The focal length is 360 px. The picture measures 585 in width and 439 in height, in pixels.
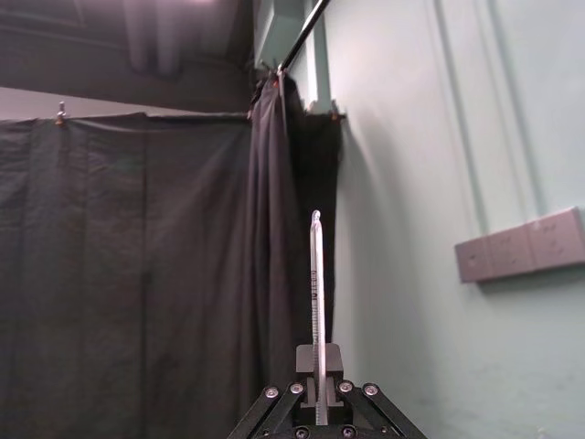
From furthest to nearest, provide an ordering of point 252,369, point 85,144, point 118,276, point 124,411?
point 85,144, point 118,276, point 124,411, point 252,369

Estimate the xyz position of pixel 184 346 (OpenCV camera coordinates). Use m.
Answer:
(-0.349, 0.377, 1.120)

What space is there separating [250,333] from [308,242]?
1.183ft

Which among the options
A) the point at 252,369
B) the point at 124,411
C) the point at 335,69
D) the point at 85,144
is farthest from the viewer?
the point at 335,69

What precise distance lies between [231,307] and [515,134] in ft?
2.956

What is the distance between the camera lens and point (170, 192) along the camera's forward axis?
4.096 ft

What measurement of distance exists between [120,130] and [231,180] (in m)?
0.445

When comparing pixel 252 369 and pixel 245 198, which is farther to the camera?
pixel 245 198

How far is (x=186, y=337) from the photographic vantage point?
1.126 m

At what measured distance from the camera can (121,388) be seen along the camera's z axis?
107.2 centimetres

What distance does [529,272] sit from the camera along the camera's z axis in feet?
2.082

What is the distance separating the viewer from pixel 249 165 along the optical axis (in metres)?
1.316

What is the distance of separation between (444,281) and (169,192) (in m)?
0.919

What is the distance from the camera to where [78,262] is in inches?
45.36

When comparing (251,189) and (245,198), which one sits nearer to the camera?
(251,189)

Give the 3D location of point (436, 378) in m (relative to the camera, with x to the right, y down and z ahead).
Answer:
(0.348, 0.379, 0.887)

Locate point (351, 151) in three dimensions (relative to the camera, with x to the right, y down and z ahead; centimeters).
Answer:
(20.8, -27.7, 135.2)

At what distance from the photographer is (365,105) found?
49.98 inches

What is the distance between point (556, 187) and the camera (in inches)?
24.94

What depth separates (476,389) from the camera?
771 millimetres

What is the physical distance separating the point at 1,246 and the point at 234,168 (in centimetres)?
79.5

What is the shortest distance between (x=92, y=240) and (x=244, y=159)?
0.580 metres

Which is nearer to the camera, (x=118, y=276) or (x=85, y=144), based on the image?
(x=118, y=276)
